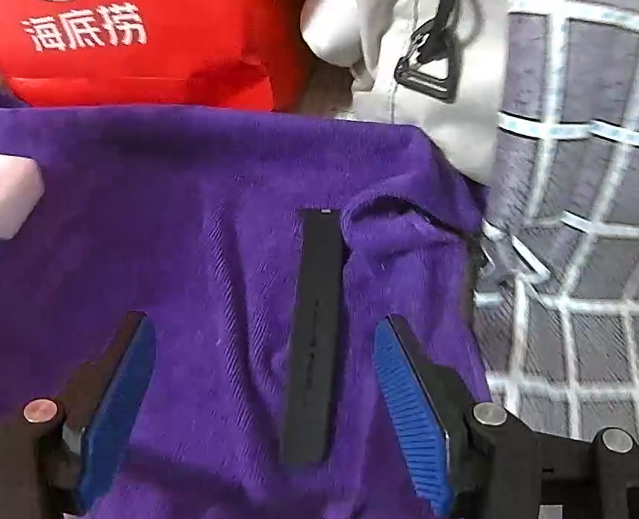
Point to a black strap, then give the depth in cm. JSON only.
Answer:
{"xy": [316, 332], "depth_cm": 21.0}

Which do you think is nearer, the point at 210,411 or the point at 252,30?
the point at 210,411

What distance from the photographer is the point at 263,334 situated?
0.213m

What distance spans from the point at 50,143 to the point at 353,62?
211 mm

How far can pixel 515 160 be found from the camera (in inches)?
6.15

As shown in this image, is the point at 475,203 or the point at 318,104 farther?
the point at 318,104

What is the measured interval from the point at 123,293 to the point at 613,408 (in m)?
0.248

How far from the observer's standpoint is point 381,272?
0.680ft

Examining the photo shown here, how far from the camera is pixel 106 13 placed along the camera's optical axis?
0.687ft

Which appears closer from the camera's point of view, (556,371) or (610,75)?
(610,75)

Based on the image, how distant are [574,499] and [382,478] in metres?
0.087

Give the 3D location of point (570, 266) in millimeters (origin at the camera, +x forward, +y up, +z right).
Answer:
(185, -6, 113)

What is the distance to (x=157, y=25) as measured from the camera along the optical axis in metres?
0.214

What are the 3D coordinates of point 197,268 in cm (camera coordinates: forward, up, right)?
(23.4, -0.5, -6.3)

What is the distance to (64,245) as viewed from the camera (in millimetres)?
245

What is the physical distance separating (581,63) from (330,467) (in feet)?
0.588

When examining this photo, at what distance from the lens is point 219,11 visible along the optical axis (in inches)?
8.08

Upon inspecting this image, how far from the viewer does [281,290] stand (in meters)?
0.225
